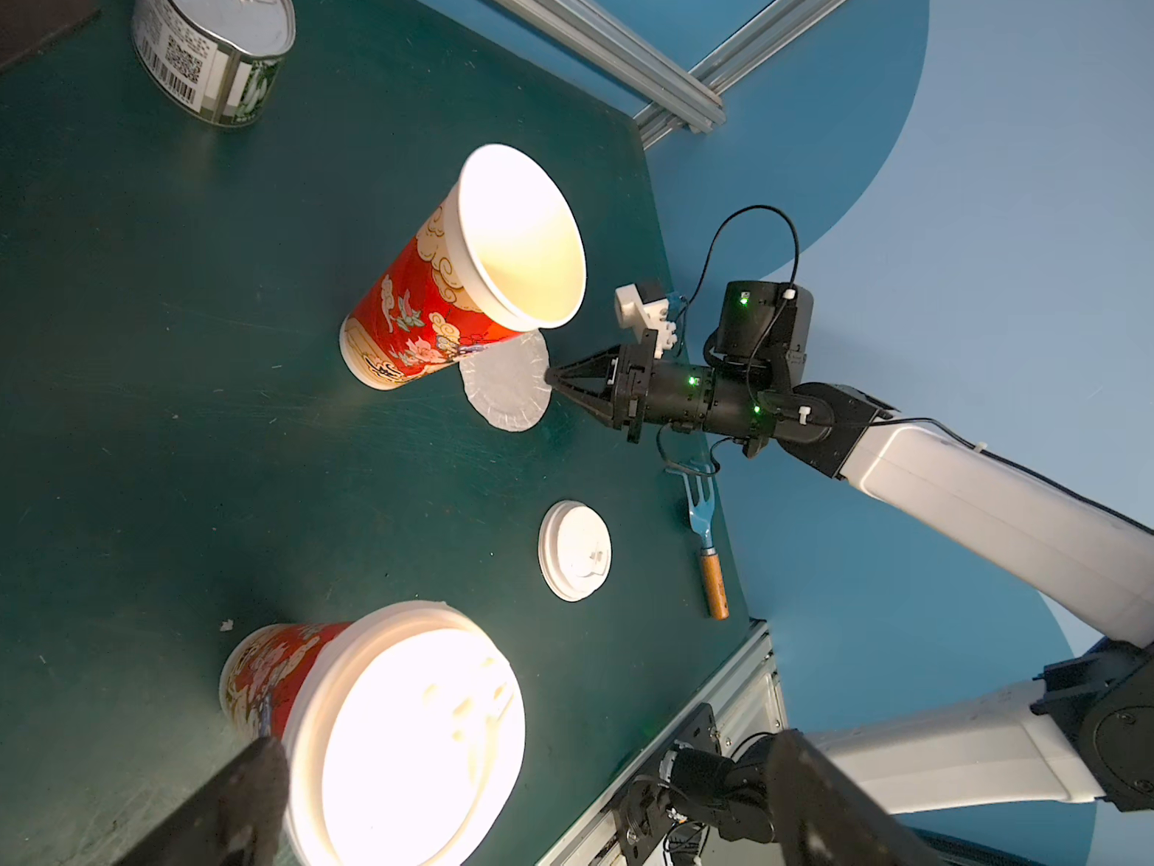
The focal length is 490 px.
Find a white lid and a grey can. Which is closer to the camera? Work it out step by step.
White lid: pixel (572, 547), depth ≈ 46.8 cm
Grey can: pixel (214, 31), depth ≈ 26.8 cm
Depths: 26.8 < 46.8
Closer to the camera: grey can
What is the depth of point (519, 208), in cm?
25.5
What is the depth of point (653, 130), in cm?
71.7
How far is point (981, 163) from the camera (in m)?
0.523
